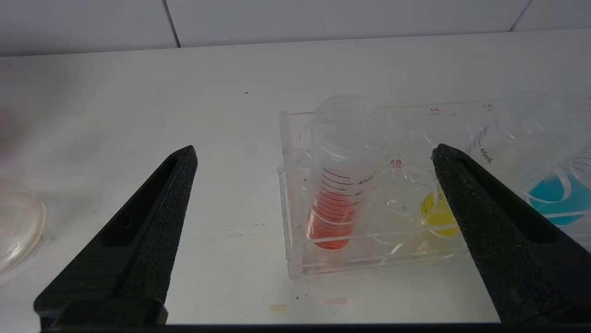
depth check: point (256, 147) vs point (447, 55), which is farther
Answer:
My answer is point (447, 55).
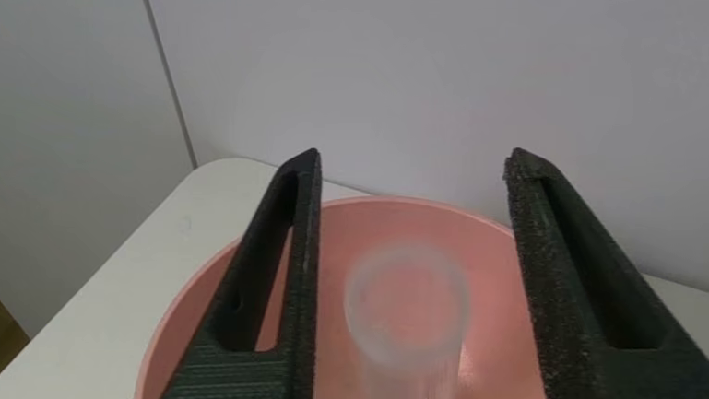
depth check: point (292, 75) vs point (657, 185), which is farther
Answer:
My answer is point (292, 75).
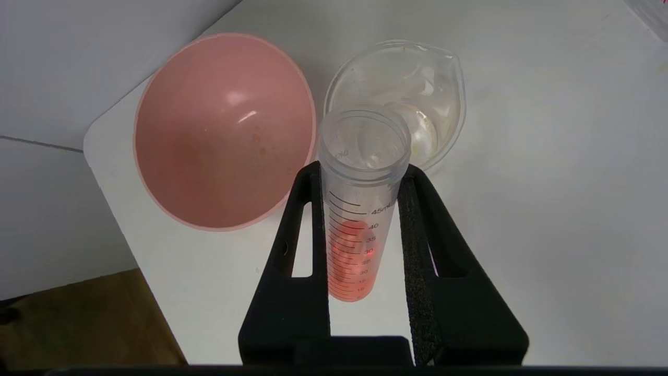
depth check: the tube at (355, 230) vs point (606, 305), which is farther
Answer:
My answer is point (606, 305).
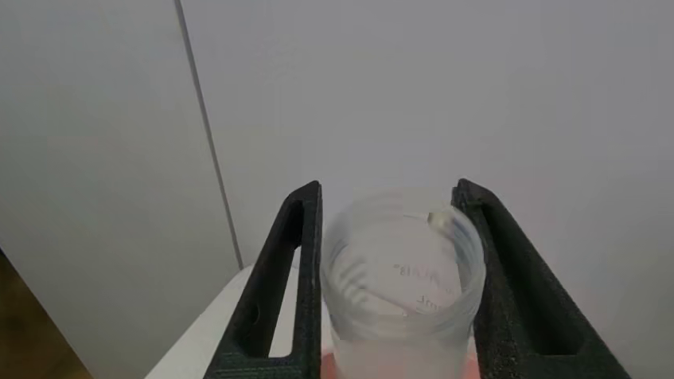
depth check: point (655, 201) vs point (291, 373), which is farther
Answer:
My answer is point (655, 201).
